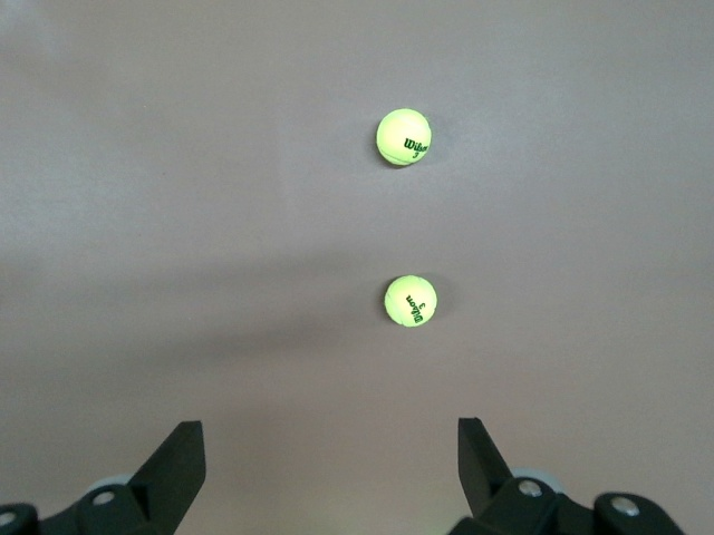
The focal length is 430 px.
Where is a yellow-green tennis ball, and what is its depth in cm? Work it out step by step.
Pixel: (403, 133)
Edge pixels: (394, 110), (412, 163)
Apparent span = √((412 − 394)² + (163 − 110)²) = 56 px
Physical span ≈ 6.6 cm
Distance from the camera = focal length × physical span / apparent span = 430 × 6.6 / 56 = 50.7 cm
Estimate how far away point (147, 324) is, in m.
0.620
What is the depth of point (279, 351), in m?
0.624
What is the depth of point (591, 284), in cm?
60.2
